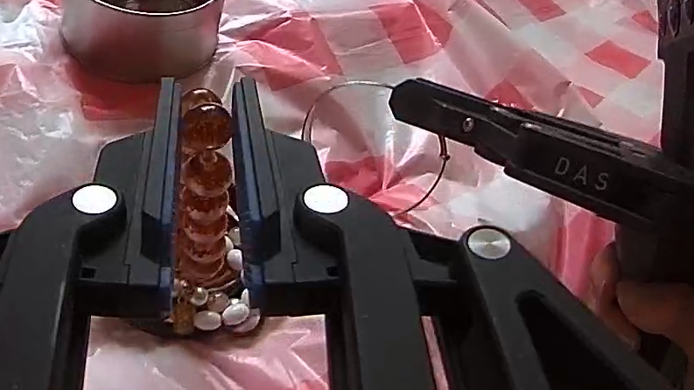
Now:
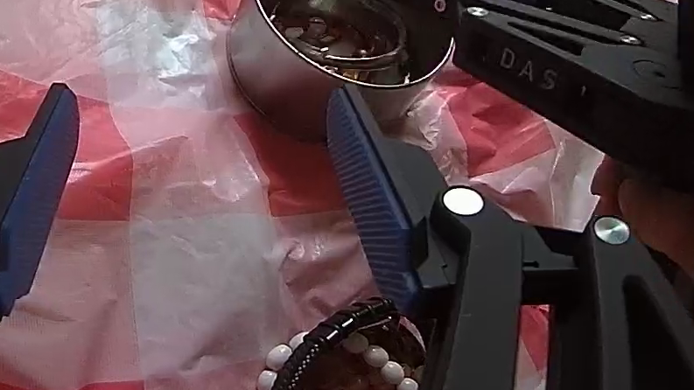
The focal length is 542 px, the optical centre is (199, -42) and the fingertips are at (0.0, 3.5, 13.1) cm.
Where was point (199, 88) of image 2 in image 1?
[32, 50]
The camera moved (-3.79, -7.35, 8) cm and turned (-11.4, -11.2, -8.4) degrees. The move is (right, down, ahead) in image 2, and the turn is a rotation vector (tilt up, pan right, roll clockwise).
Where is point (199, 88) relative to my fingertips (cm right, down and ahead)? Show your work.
In image 1: (32, 50)
Lens distortion: small
Without the rotation = (32, 50) rotated by (11.4, 11.2, 8.4) degrees = (141, -77)
Disparity in y = -77 - 88 = -165 px
Pixels from centre = -77 - (-42) = -35 px
Depth = (focal length * move down - pixels from centre * move ahead) / disparity = (542 * (-7.35) - (-35) * 8) / (-165) = (-3983.7 - (-280)) / (-165) = -3703.7 / (-165) = 22.4 cm
Right of the camera = (x - centre x) * depth / focal length = (199 - 199) * 22.4 / 542 = 0.0 cm
Down from the camera = (y - centre y) * depth / focal length = (88 - (-42)) * 22.4 / 542 = 5.4 cm
Offset = (right, down, depth) - fingertips = (0.0, 5.4, 22.4) - (0.0, 3.5, 13.1) = (0.0, 1.9, 9.3) cm
Between the fingers? no
